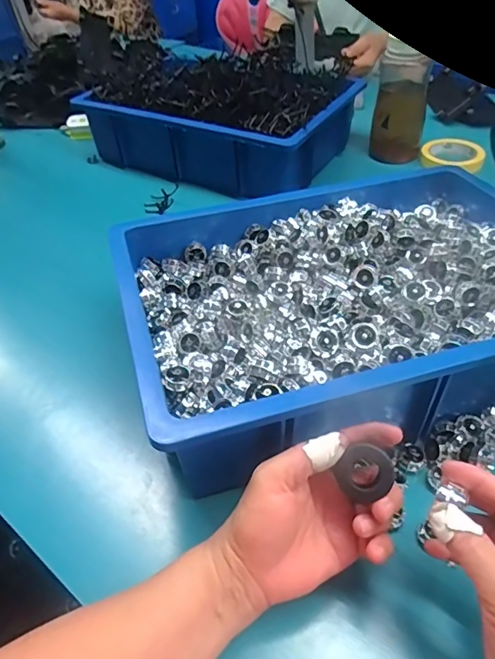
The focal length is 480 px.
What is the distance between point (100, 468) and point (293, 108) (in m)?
0.647

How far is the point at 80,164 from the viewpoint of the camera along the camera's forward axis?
959 millimetres

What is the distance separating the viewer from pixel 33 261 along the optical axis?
944 millimetres

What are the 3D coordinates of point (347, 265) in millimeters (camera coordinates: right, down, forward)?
(106, -68, 510)

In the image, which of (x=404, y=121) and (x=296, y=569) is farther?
(x=404, y=121)

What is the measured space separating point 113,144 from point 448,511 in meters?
0.858

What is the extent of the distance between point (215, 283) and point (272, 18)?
1381 millimetres

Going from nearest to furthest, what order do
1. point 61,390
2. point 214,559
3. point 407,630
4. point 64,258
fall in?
point 214,559 → point 407,630 → point 61,390 → point 64,258

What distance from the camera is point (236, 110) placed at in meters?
0.860

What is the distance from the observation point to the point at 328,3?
132.6 centimetres

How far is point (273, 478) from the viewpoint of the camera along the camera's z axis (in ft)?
1.019

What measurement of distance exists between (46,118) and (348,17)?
88.9 cm

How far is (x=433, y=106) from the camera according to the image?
41.30 inches

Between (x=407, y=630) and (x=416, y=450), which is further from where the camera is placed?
(x=416, y=450)

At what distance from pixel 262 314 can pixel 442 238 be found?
209 mm

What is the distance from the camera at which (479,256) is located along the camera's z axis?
516 millimetres

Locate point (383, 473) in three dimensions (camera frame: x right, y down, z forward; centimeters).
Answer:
(8.8, 9.3, 31.2)

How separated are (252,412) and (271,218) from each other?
0.317 metres

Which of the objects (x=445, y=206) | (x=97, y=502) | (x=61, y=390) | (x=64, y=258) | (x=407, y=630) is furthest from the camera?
(x=64, y=258)

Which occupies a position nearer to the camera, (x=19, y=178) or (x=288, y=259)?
(x=288, y=259)

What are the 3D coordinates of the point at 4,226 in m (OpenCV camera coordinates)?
(-0.477, -0.203, 0.951)

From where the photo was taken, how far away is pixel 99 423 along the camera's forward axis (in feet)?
1.519

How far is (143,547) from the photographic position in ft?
1.212
